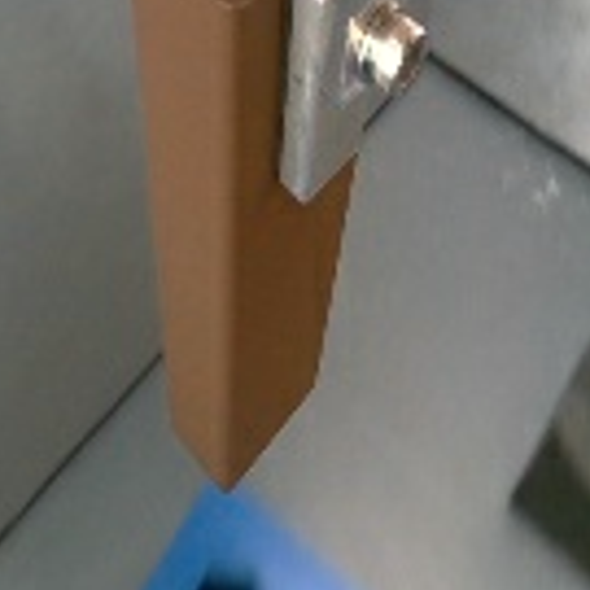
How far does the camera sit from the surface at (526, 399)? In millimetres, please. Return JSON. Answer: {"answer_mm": 464}
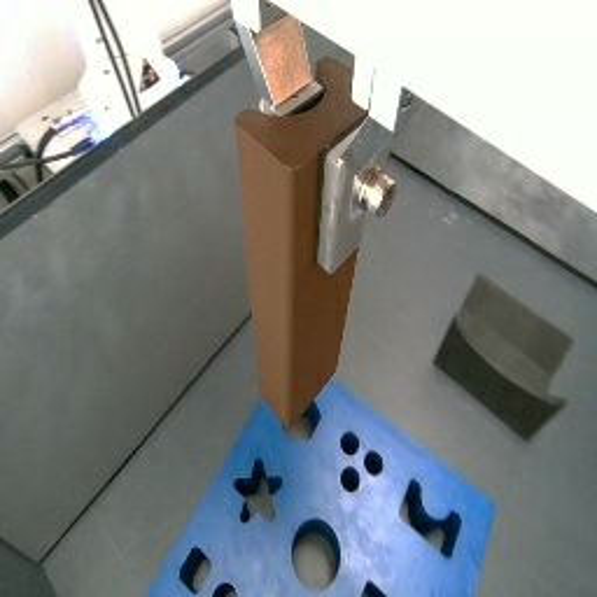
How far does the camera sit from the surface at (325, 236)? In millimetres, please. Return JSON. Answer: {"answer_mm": 139}
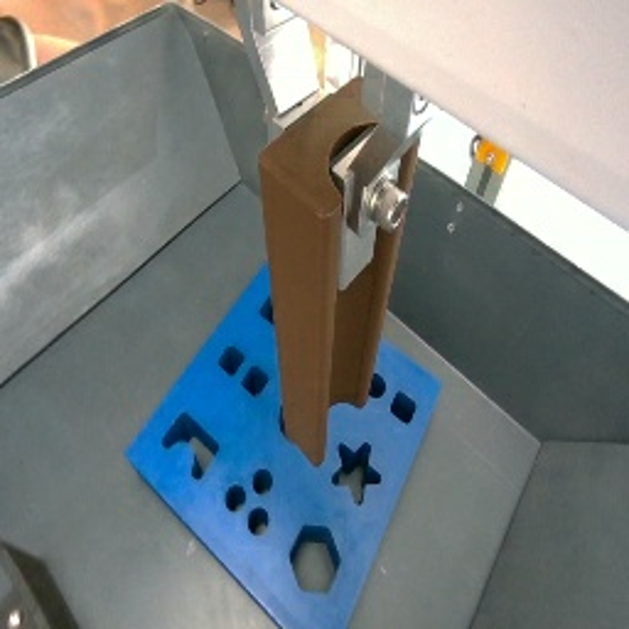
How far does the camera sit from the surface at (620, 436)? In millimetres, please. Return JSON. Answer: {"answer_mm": 369}
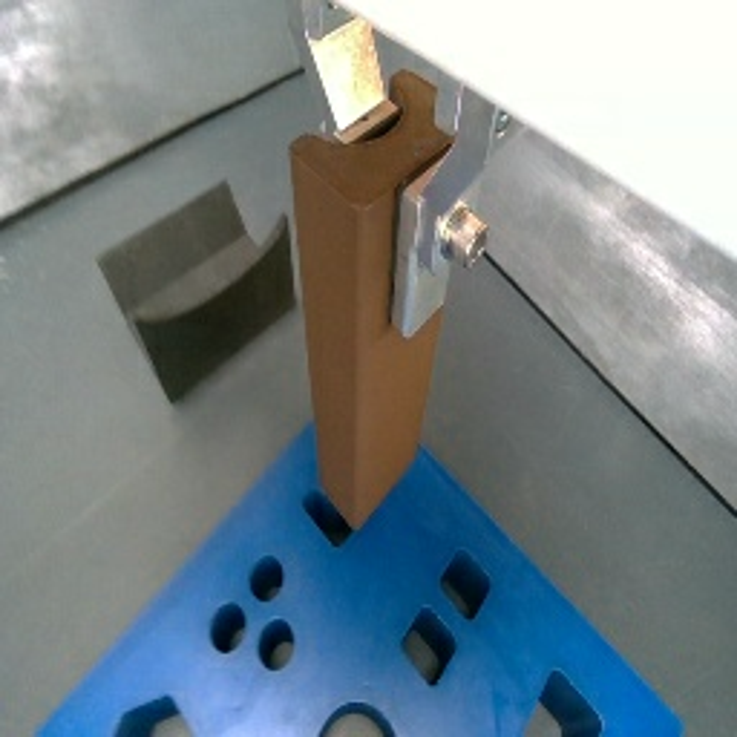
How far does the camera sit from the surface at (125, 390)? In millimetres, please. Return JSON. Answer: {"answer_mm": 349}
